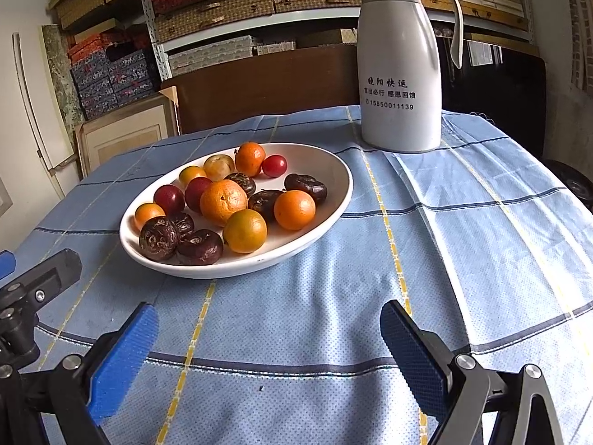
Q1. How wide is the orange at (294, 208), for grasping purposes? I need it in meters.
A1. approx. 0.037 m

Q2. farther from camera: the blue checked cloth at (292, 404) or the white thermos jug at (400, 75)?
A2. the white thermos jug

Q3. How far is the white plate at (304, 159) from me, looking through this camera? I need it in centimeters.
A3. approx. 35.2 cm

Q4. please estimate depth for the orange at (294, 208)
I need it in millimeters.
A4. approx. 241 mm

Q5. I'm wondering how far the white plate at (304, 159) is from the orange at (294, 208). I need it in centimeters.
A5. approx. 13.4 cm

